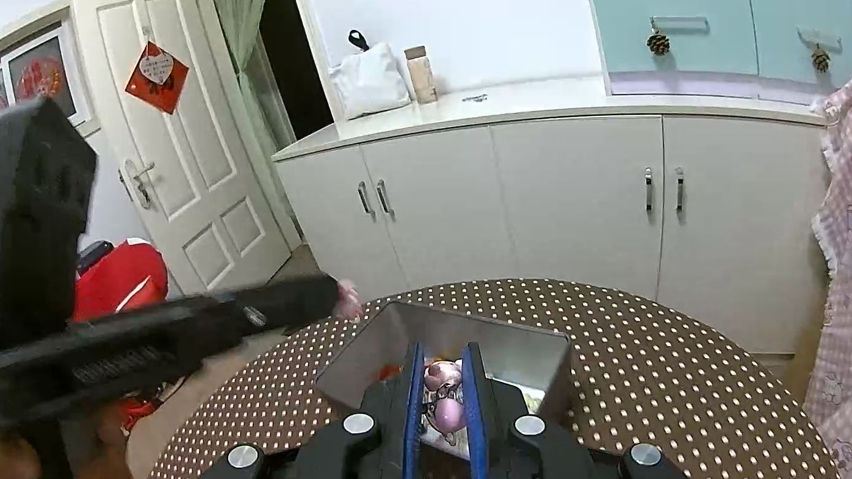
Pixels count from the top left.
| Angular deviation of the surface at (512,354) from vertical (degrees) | 1 |
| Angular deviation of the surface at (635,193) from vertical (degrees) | 2 |
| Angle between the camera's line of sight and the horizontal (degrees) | 28 |
